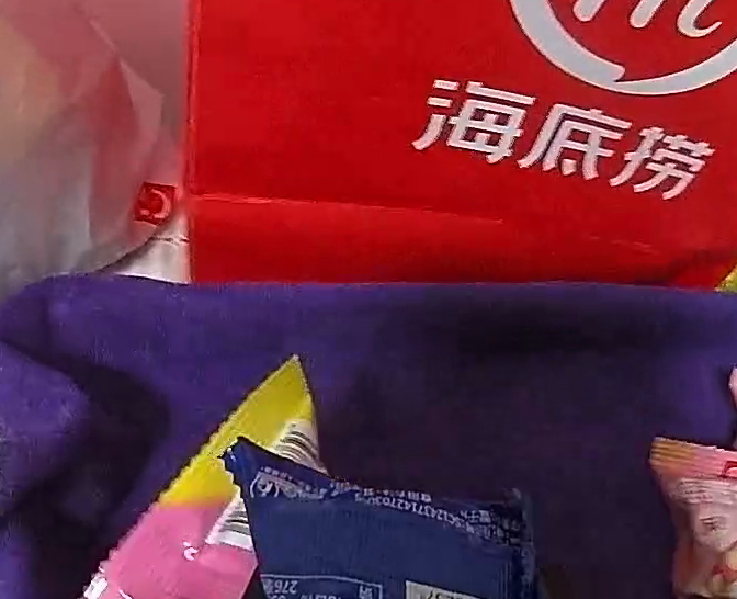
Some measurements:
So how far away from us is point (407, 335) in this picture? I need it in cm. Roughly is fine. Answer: 22 centimeters
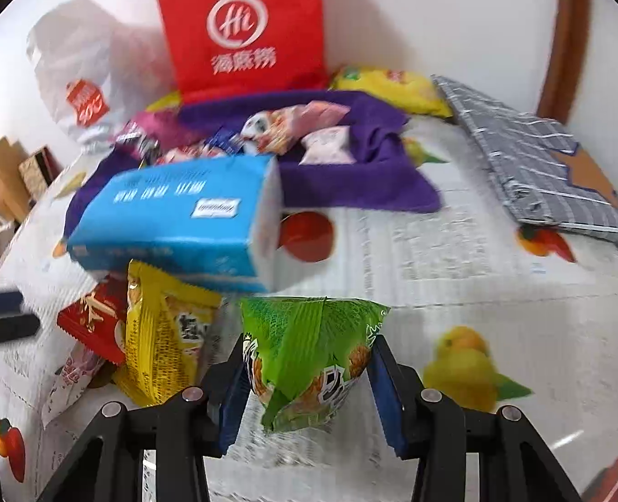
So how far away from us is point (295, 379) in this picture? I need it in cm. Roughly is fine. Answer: 8 centimeters
